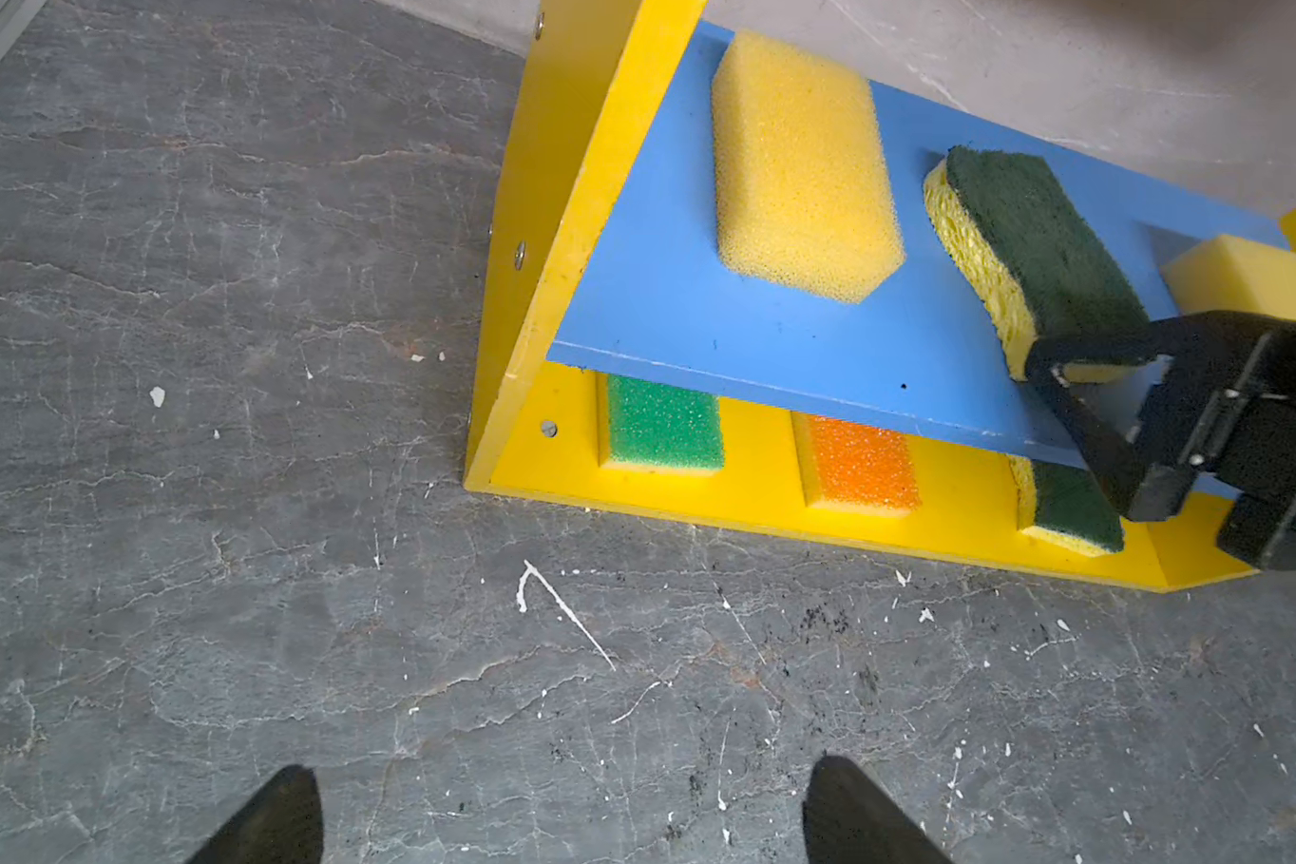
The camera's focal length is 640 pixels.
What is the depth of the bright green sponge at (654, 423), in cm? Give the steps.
Real span ≈ 6.8 cm
Endpoints: (606, 418), (721, 430)
Apparent span = sqrt((721 - 606)^2 + (430 - 418)^2) = 116 px
Distance = focal length * real span / apparent span = 640 * 6.8 / 116 = 37.5 cm
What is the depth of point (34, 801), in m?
0.248
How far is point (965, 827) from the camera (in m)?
0.350
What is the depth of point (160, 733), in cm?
26.7
